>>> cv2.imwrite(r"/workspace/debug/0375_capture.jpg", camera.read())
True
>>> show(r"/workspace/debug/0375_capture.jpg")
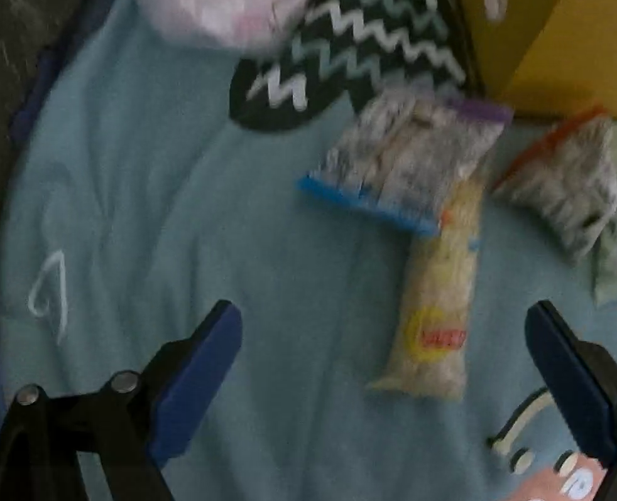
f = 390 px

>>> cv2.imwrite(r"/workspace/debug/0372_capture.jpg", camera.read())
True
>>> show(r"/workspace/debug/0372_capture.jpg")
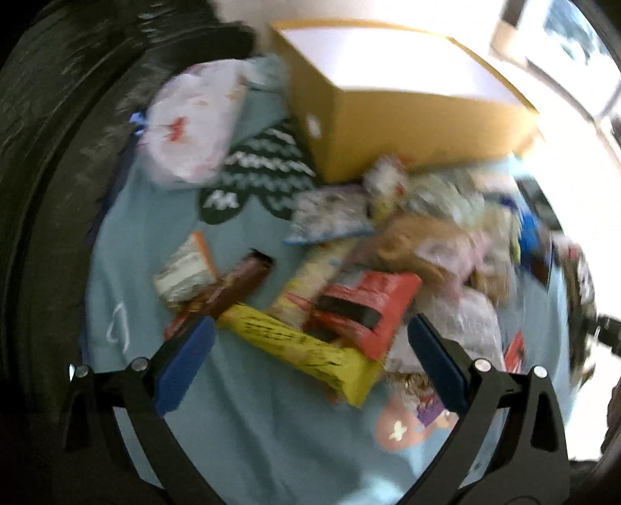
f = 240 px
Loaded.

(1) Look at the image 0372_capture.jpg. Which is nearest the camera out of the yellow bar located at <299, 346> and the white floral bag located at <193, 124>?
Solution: The yellow bar is closer.
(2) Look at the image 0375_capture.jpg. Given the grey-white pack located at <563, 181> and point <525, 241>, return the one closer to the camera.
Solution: I'd say the grey-white pack located at <563, 181>.
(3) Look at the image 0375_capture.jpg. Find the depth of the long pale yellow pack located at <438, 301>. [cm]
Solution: About 15.2 cm from the camera.
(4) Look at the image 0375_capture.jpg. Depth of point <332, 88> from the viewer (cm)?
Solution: 18.7 cm, roughly.
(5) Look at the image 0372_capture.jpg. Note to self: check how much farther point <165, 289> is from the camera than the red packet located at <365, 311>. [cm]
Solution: It's 3.7 cm deeper.
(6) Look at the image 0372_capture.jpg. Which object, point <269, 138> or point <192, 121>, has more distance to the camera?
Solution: Probably point <269, 138>.
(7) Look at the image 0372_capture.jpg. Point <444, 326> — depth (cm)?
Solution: It's 12.9 cm away.
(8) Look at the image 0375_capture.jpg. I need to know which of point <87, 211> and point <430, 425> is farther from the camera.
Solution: Point <87, 211> is the more distant one.
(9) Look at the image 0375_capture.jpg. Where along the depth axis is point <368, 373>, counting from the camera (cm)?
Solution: 17.1 cm or so.
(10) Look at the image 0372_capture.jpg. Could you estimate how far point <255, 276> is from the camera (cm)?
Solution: 19.8 cm.
